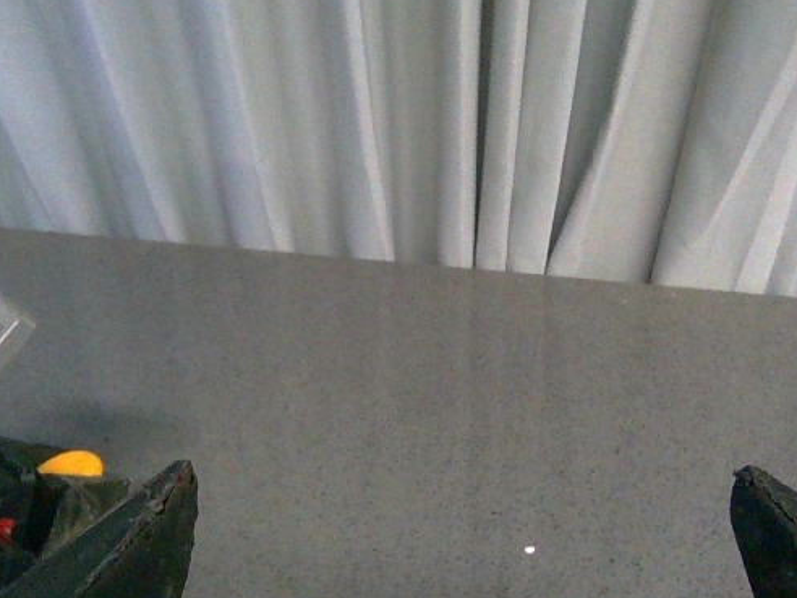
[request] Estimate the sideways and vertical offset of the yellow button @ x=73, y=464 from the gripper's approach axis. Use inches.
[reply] left by 7.1 inches / down by 5.9 inches
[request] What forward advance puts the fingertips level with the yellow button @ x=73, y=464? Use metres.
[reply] approx. 0.175 metres
